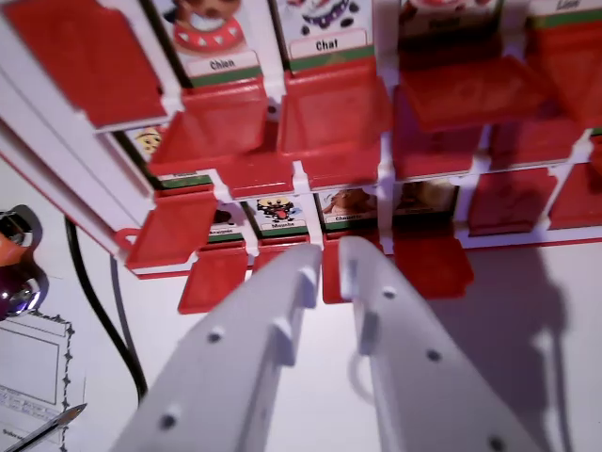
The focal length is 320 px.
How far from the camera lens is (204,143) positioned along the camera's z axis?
3.18 inches

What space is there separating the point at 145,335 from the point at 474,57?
0.672ft

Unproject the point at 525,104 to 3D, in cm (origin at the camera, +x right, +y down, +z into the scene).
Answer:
(4.4, -2.2, 6.5)

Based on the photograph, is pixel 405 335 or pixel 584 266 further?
pixel 584 266

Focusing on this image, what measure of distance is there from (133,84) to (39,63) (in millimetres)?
24

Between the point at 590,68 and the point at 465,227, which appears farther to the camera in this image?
the point at 465,227

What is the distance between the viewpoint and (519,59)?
0.275ft

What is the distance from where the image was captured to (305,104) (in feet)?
0.287

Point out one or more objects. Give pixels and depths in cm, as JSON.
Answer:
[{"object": "counter", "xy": [527, 359], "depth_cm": 15.9}]

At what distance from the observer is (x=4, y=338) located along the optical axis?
0.206 metres

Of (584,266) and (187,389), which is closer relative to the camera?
(187,389)

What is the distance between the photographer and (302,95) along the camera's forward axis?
0.091 m

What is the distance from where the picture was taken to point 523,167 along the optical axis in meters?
0.114

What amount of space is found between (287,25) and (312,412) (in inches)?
7.31

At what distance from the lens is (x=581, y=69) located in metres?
0.074

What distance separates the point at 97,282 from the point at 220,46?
0.164 metres

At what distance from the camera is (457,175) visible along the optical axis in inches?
4.64

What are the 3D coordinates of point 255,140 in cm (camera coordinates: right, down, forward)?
(-1.1, -1.8, 7.8)
